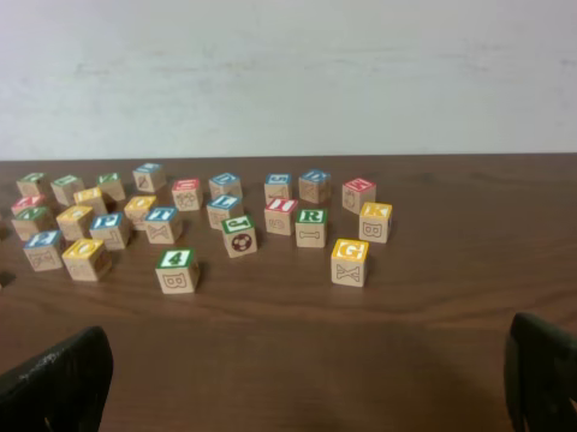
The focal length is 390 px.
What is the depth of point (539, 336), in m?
0.082
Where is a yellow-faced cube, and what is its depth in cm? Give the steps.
Position in the image: (350, 250)
Edge pixels: (346, 285), (351, 240)
Span in the image = sqrt((351 - 346)^2 + (285 - 240)^2) = 45 px
Real span: about 4.1 cm
Depth = focal length * real span / span in the image = 390 * 4.1 / 45 = 35.5 cm
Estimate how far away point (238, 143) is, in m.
0.629
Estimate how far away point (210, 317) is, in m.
0.333
